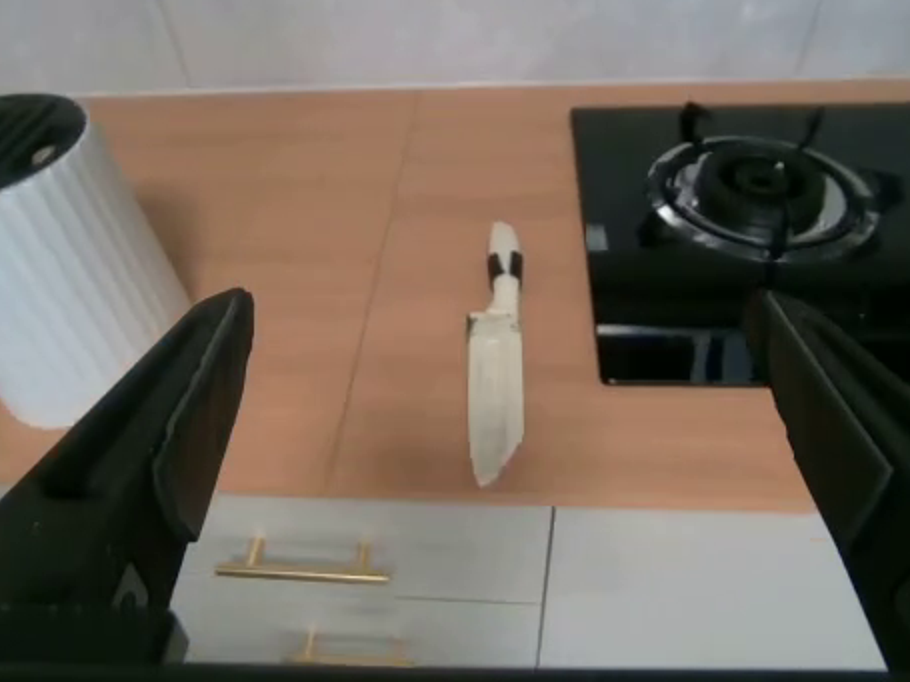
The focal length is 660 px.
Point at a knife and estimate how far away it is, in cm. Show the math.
Pixel: (499, 371)
Opposite edges: (467, 355), (523, 355)
Size in the image = 523 - 467 = 56 px
Actual size ≈ 4.0 cm
Depth = focal length × actual size / size in the image = 660 × 4.0 / 56 = 47.1 cm
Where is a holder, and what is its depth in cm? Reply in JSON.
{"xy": [9, 253], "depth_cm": 38.6}
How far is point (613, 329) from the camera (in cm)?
48.0
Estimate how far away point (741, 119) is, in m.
0.678
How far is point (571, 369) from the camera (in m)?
0.459
